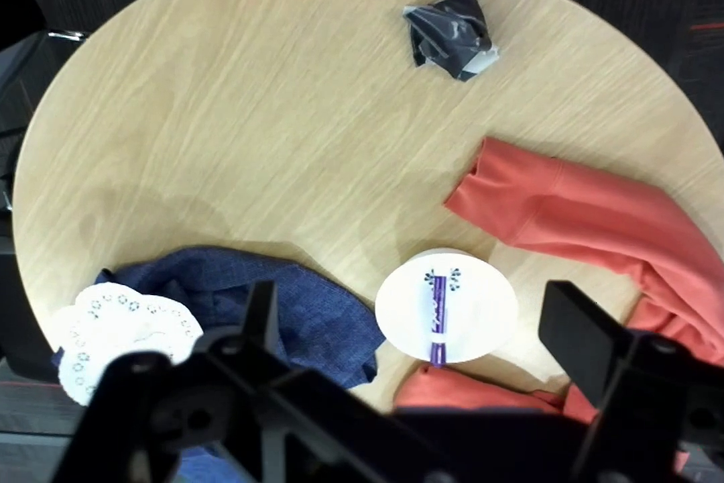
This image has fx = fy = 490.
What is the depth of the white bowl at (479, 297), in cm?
51.8
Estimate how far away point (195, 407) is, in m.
0.112
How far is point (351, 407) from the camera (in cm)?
8.7
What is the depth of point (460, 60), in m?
0.427
